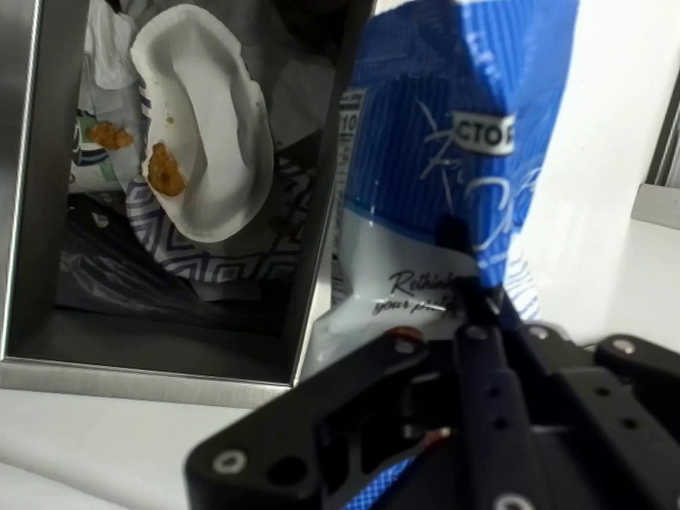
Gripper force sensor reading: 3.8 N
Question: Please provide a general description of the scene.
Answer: A dark mechanical gripper is positioned near a blue and white plastic package above a white surface. To the left, a metal-edged rectangular opening contains discarded items, including a stained white paper tray, patterned paper and dark plastic.

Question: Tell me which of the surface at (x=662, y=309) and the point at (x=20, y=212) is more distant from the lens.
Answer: the surface at (x=662, y=309)

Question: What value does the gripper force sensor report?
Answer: The gripper force sensor reports 3.8 N.

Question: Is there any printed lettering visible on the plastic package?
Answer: Yes, printed lettering is visible on the package.

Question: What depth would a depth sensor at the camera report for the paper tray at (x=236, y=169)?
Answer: approximately 407 millimeters

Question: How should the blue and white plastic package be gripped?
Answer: Gently but firmly, without tearing it.

